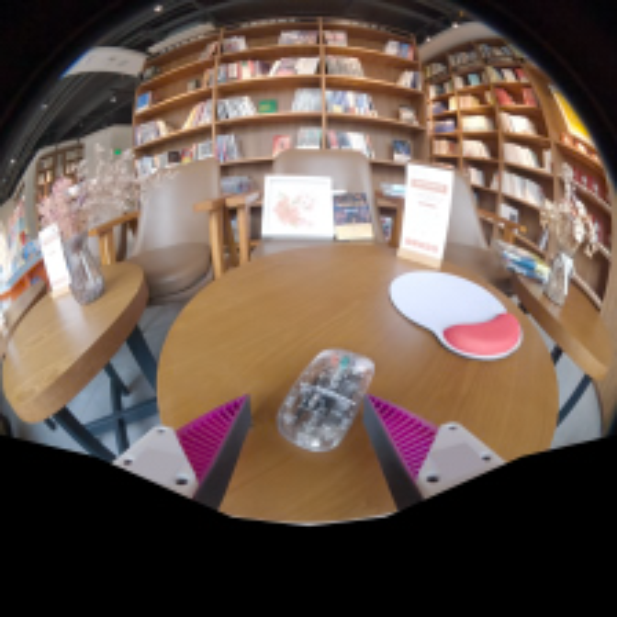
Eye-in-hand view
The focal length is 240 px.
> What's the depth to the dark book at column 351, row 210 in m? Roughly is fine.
0.96 metres
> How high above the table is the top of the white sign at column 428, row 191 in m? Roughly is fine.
0.21 metres
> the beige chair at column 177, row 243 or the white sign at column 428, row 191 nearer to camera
The white sign
